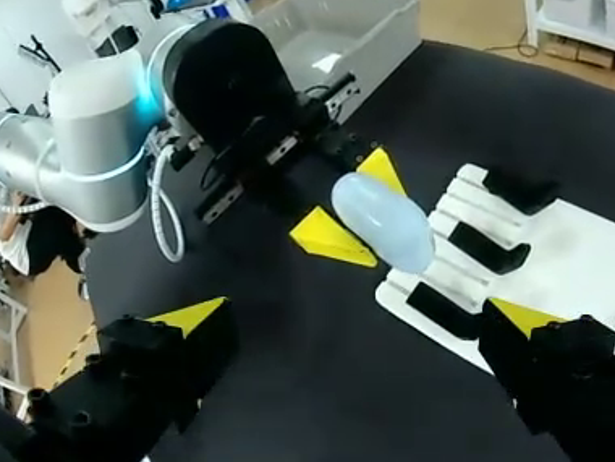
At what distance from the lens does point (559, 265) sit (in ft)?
0.71

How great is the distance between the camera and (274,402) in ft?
0.94

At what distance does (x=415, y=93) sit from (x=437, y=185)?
149 millimetres

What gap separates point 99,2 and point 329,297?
175.0 cm

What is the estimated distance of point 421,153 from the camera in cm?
34.1

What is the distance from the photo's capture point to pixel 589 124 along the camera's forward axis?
0.823 ft

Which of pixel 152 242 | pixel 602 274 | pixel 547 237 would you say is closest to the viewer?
pixel 602 274

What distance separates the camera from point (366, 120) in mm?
402

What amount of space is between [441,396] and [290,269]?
0.19 meters

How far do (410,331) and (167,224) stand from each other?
0.38 m

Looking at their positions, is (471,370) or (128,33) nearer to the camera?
(471,370)

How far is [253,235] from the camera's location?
0.40 m

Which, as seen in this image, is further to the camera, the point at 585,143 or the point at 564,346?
the point at 585,143

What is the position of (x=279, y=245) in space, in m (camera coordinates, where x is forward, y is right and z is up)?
(0.373, -0.031, -0.016)

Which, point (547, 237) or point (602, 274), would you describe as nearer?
point (602, 274)

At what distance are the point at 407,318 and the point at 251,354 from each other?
0.512 feet

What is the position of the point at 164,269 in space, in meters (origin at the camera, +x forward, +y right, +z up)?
(0.445, -0.199, -0.058)

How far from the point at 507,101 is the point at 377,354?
301 millimetres

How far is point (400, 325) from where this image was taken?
0.881 feet

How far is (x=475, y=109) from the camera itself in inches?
13.09

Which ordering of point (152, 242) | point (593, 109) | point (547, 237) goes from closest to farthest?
point (547, 237) → point (593, 109) → point (152, 242)

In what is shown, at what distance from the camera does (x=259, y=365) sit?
31.3 centimetres

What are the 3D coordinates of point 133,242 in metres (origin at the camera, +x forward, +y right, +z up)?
(0.514, -0.288, -0.027)
